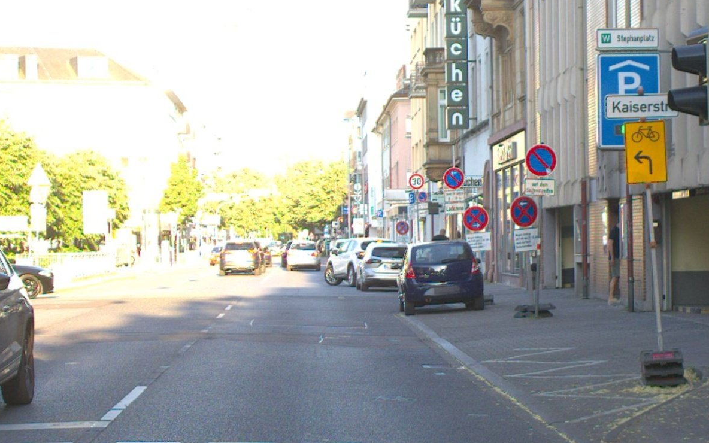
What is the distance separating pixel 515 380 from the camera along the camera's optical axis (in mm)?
22652

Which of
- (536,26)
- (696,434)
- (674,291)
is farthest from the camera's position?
(536,26)

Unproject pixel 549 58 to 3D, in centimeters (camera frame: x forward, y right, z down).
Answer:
(5518, 523, -435)

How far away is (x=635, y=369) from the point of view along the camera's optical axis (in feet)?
77.0

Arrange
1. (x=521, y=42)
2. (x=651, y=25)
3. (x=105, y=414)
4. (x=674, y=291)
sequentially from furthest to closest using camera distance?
(x=521, y=42)
(x=674, y=291)
(x=651, y=25)
(x=105, y=414)

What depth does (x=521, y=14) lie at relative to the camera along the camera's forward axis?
59341 millimetres

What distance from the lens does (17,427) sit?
1673 centimetres

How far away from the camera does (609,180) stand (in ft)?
146

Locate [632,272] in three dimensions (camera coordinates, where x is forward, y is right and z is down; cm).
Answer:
(4102, 557, 100)

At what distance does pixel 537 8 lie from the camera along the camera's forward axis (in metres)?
58.7

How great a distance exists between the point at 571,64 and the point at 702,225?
13671 mm

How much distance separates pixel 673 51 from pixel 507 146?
34.8m

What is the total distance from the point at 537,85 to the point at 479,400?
39.5m

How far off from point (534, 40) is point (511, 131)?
7.37 metres

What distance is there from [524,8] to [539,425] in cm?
4274

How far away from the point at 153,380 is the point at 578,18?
97.3 ft

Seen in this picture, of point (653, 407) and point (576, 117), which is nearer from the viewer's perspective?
point (653, 407)

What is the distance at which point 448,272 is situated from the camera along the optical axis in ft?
140

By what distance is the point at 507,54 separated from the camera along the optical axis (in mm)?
68673

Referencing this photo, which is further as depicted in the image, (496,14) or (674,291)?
(496,14)

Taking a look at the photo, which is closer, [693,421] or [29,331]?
[693,421]

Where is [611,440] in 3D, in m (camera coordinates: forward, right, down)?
(15.84, 1.99, 1.68)

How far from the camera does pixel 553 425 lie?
1732 cm
